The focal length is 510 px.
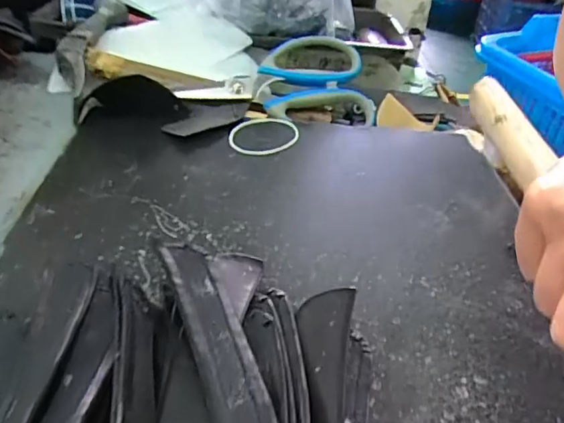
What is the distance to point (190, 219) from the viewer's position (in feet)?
0.965

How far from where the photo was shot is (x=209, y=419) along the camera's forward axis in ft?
0.565

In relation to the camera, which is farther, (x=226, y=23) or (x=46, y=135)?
(x=226, y=23)

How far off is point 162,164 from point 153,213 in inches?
2.03

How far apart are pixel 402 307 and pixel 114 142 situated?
224 mm

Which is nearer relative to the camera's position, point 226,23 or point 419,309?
point 419,309

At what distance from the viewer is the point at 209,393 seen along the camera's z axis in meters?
0.181

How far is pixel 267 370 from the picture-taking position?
19.7 centimetres

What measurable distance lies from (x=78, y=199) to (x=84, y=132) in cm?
8.4

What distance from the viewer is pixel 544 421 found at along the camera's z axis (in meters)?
0.211

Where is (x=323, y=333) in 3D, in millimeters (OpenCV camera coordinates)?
(18, 52, 218)

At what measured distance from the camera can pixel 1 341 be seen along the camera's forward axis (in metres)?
0.213

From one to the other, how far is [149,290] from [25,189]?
111 mm

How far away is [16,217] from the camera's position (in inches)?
11.10

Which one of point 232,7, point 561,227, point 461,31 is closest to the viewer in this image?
point 561,227

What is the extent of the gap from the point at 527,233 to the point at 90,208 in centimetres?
22.6

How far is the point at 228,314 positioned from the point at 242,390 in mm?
40

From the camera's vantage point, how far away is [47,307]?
22.6cm

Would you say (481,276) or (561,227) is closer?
(561,227)

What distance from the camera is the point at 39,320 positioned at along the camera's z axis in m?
0.220

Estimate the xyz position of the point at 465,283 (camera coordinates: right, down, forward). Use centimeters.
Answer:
(9.7, 3.8, 27.3)

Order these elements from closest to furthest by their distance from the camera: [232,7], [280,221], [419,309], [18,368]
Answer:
[18,368] < [419,309] < [280,221] < [232,7]

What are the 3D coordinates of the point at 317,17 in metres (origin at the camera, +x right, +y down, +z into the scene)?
(0.031, -0.168, 0.443)
